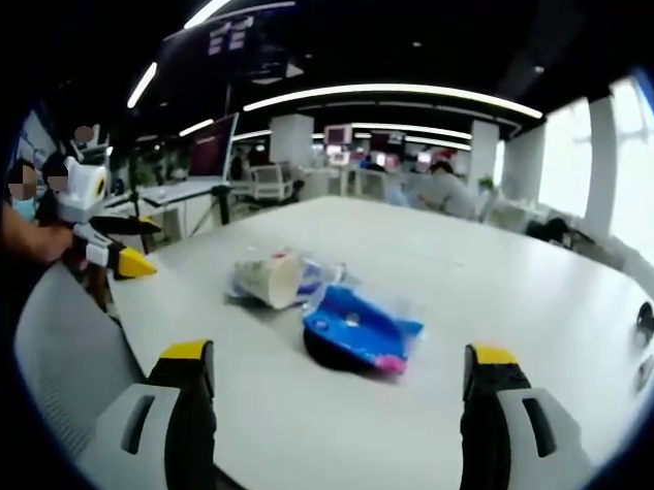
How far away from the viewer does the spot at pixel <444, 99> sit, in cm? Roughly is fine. approximately 366 cm
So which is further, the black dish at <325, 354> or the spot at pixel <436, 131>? the spot at pixel <436, 131>
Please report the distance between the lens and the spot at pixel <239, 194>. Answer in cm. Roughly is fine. approximately 383 cm
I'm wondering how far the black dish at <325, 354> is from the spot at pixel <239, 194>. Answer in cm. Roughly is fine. approximately 410 cm
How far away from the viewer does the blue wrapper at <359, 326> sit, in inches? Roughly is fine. approximately 10 in
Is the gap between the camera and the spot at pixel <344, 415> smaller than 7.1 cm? no
